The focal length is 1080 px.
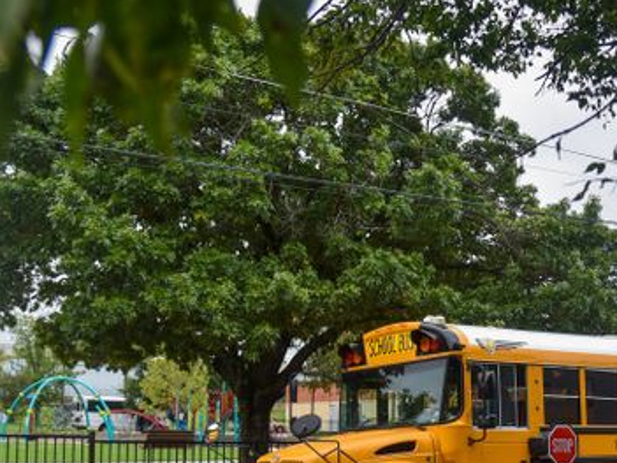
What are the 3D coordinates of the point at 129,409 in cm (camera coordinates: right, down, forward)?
(-1028, 1022, 6244)

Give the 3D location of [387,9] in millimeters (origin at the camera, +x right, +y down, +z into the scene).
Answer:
(719, -1999, 9796)

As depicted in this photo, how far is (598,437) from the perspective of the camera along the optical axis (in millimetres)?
12249

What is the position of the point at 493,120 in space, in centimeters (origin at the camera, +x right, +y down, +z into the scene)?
(339, -203, 1967)

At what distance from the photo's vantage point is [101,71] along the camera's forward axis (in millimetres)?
1816

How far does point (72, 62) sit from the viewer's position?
154cm

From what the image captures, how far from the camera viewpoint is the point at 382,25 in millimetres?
9023

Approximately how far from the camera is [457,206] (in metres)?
17.1

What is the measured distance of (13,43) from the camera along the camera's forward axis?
1470mm

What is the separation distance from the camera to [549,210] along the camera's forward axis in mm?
19367

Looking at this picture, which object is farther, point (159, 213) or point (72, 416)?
point (72, 416)

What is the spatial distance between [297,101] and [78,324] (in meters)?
14.7

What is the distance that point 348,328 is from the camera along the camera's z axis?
18429 millimetres

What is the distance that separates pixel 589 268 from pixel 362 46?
11.1 m

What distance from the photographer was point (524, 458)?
11.5 meters

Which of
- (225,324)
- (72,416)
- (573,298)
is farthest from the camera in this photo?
(72,416)

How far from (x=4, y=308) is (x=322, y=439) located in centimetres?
1314

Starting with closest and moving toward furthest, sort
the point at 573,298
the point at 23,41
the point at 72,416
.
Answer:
the point at 23,41 → the point at 573,298 → the point at 72,416

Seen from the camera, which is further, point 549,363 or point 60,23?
point 549,363

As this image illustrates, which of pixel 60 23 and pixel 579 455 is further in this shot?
pixel 579 455

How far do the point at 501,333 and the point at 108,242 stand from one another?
6.60 metres

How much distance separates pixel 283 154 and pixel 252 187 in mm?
782

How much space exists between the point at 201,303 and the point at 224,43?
13.7 feet
